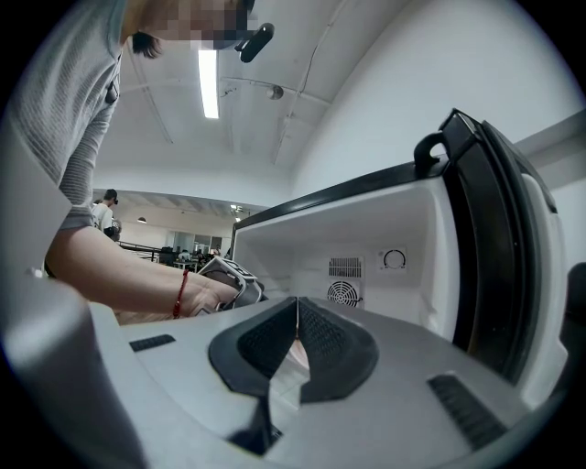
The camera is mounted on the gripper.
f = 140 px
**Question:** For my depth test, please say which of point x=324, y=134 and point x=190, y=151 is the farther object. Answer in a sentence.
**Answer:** Between point x=324, y=134 and point x=190, y=151, the object deeper in the scene is point x=190, y=151.

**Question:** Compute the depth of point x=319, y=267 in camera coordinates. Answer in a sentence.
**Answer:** The range from the camera to point x=319, y=267 is 0.39m.

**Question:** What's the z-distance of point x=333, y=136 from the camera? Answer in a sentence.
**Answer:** Point x=333, y=136 lies at roughly 1.52m from the camera.

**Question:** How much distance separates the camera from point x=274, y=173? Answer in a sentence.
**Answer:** Point x=274, y=173 is at a depth of 2.94m.

